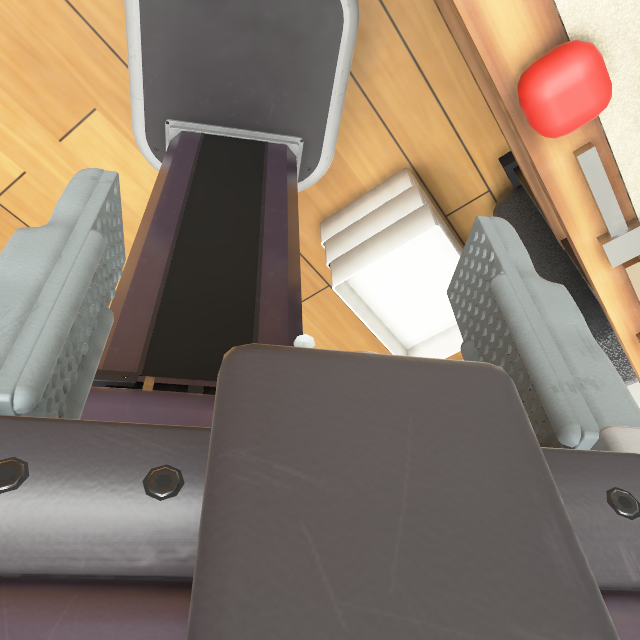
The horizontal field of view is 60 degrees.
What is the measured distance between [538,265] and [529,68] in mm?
850

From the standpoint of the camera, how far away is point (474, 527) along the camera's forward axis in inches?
1.75

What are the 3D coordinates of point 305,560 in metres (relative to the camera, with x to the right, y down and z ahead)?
(-0.001, 0.017, 0.040)

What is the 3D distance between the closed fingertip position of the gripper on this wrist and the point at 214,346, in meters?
0.506

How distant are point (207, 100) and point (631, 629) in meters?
1.106

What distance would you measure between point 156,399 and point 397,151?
4.080ft

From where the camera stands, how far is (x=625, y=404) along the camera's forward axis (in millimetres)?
105

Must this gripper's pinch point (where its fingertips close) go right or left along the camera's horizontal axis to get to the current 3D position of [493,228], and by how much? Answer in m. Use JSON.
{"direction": "right", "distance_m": 0.052}

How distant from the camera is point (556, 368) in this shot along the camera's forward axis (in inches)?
4.34

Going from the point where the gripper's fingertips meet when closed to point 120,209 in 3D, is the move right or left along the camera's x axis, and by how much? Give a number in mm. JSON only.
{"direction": "left", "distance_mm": 46}

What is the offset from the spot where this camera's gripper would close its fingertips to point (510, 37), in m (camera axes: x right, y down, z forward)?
(0.153, -0.194, 0.273)

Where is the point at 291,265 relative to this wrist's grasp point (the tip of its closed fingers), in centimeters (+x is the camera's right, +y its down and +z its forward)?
(-3.5, -5.5, 64.5)

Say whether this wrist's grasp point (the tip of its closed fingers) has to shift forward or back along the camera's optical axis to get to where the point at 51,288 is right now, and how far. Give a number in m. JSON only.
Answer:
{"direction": "back", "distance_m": 0.052}

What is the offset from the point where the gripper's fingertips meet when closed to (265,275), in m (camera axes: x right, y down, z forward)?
(-0.069, -0.038, 0.607)

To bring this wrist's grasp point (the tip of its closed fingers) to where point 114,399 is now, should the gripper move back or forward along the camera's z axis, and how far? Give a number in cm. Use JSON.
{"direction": "forward", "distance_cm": 10.6}

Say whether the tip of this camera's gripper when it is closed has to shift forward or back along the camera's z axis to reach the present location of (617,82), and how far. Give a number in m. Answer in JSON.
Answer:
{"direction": "forward", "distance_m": 0.293}

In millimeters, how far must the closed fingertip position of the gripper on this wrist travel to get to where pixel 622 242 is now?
496

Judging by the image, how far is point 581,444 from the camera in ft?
0.328

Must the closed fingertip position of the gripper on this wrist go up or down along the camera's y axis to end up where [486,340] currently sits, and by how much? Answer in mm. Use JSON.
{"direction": "down", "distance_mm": 28}

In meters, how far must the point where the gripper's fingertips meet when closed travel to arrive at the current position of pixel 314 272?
1.476
